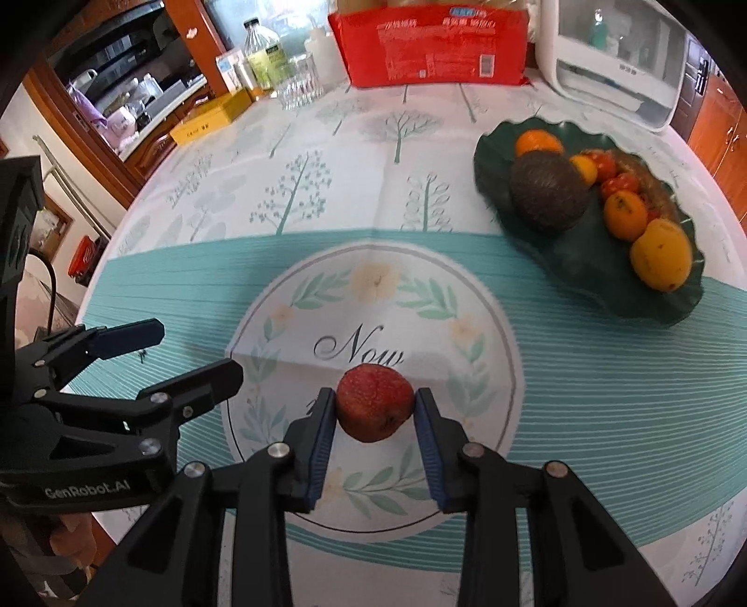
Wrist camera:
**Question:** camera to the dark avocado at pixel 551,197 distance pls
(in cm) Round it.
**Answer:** roughly 14 centimeters

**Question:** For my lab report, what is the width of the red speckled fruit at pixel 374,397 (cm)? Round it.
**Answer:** roughly 3 centimeters

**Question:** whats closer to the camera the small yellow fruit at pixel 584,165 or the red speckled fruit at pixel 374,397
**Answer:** the red speckled fruit

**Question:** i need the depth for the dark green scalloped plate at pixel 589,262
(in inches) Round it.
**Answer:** roughly 6 inches

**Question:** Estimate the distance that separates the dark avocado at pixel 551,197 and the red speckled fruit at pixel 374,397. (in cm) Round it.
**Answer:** roughly 16 centimeters

